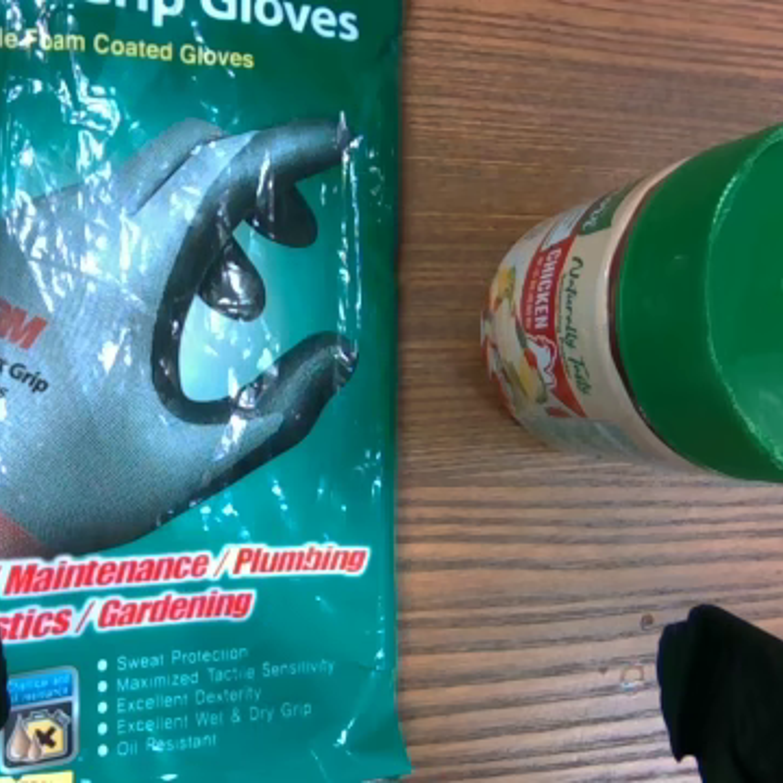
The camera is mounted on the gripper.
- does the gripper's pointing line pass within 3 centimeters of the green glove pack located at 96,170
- no
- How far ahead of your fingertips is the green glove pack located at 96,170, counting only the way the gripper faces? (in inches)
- I'd say 3 inches.
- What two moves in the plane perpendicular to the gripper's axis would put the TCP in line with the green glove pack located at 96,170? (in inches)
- Move 2 inches to the left and 2 inches up.
